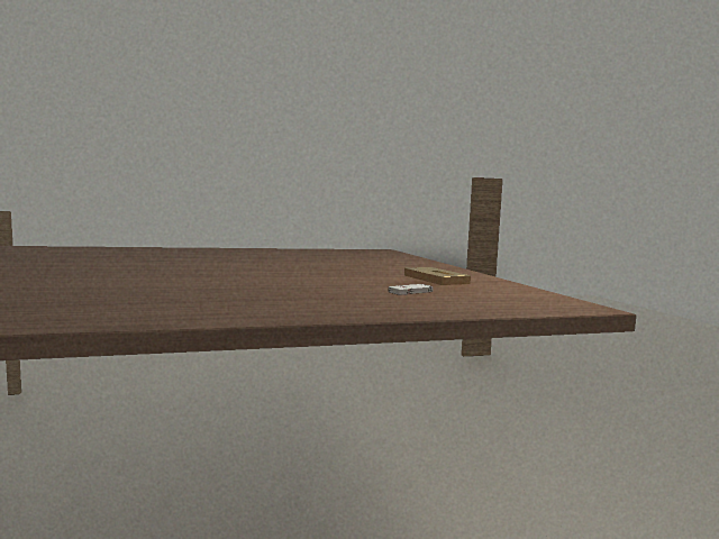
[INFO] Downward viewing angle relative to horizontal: 7°
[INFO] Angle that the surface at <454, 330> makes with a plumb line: 0°
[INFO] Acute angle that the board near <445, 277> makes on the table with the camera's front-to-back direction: 26°
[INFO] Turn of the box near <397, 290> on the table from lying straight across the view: 34°
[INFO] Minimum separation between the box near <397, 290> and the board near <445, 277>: 81 millimetres
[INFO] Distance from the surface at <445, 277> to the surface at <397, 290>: 178 millimetres
